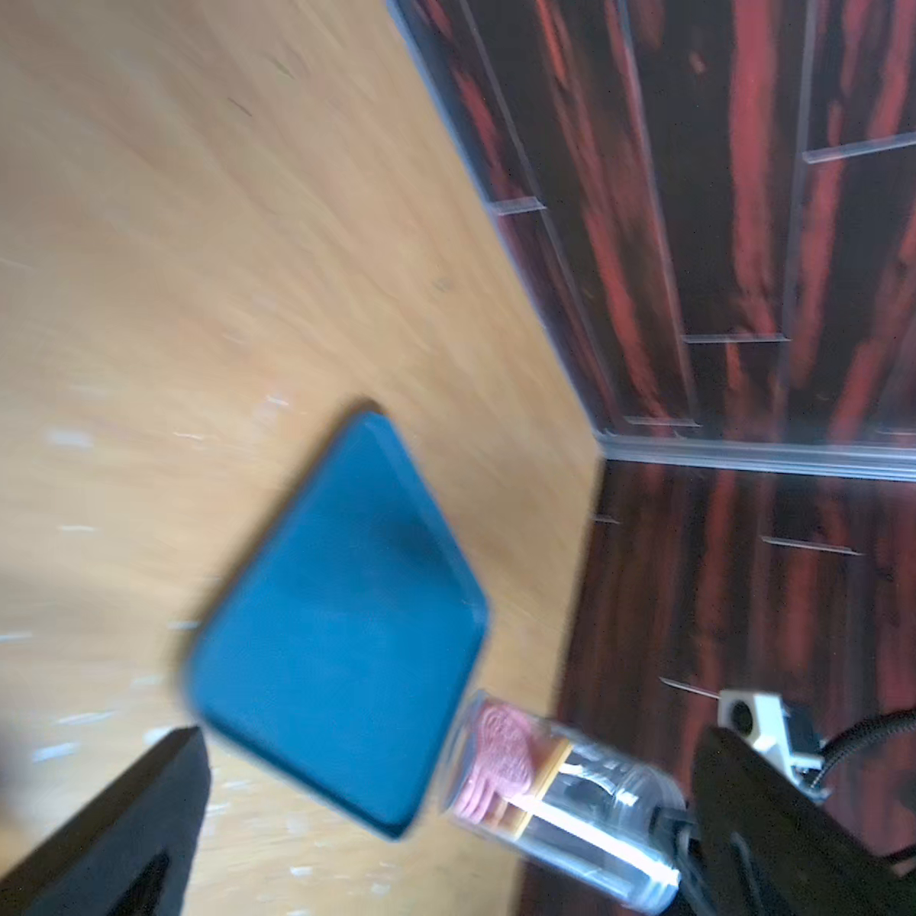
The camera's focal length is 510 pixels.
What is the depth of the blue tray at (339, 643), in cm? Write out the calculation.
True span ≈ 22.9 cm
Opposite edges: (279, 769), (439, 512)
Span in pixels = √((439 − 279)² + (769 − 512)²) = 303 px
Distance from the camera = focal length × true span ÷ span in pixels = 510 × 22.9 ÷ 303 = 38.5 cm
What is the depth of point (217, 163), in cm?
27.5
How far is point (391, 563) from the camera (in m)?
0.430
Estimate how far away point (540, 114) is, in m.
0.424
